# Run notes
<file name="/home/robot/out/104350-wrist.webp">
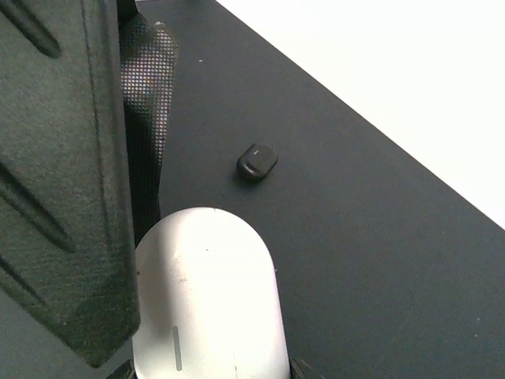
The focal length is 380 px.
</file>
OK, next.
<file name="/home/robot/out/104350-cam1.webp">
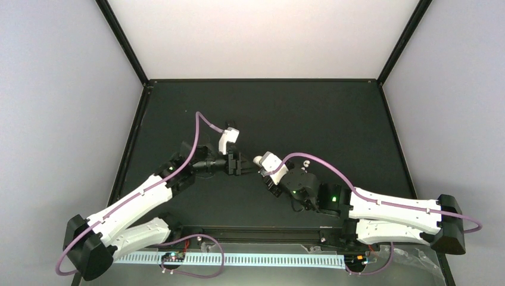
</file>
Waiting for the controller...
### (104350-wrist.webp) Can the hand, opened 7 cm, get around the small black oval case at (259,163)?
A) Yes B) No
A) Yes

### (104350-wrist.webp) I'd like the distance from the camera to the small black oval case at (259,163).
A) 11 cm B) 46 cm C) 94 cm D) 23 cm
B) 46 cm

